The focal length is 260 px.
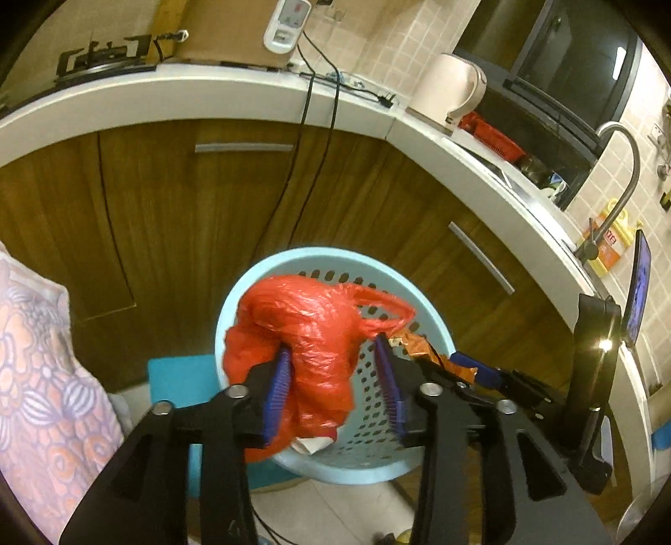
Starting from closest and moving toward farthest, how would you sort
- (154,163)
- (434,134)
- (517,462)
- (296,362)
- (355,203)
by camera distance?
(517,462), (296,362), (154,163), (434,134), (355,203)

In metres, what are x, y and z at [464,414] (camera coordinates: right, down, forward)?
(0.041, 0.043, 0.066)

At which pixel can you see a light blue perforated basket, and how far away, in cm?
(389, 457), 19.6 cm

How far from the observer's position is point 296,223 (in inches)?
19.01

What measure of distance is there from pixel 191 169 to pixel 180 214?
0.074m

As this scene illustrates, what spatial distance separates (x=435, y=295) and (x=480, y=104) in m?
0.854

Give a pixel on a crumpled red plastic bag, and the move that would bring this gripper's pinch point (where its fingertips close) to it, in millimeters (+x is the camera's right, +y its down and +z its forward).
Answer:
[310,330], offset (-10, -12, -22)

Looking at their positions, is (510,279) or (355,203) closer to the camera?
(510,279)

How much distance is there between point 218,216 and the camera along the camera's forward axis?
37.0 centimetres

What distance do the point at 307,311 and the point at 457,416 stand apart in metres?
0.074

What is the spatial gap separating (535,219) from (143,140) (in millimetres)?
552

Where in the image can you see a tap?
(635,167)

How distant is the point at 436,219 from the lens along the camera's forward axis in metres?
0.390

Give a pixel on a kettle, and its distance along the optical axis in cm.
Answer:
(453, 87), 48.8 cm

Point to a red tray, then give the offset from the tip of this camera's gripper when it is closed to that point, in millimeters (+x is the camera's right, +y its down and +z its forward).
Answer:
(490, 136), offset (537, -524, 545)

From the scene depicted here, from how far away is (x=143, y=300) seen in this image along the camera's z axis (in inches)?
15.34

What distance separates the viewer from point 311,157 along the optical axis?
37.8cm

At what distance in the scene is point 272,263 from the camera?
277mm

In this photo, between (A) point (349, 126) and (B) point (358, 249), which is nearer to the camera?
(A) point (349, 126)

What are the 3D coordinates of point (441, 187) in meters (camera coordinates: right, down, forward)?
(0.168, -0.144, 0.365)

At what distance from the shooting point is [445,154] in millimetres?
332

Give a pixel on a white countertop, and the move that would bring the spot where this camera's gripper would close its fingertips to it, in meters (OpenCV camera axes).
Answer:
(235, 92), offset (-0.113, -0.246, 0.091)

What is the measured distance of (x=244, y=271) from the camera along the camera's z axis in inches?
19.83
